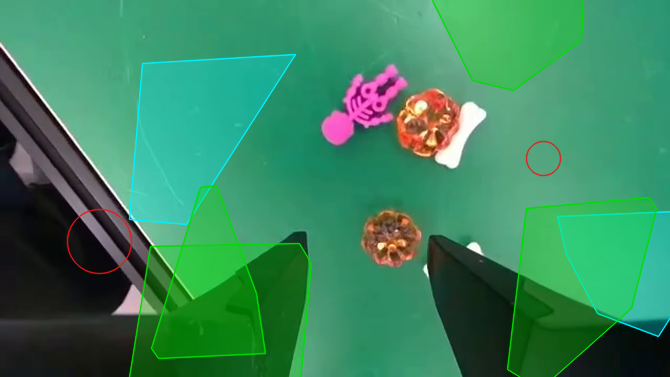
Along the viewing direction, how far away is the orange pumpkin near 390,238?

12.1 centimetres

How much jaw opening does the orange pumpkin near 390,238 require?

2.0 centimetres

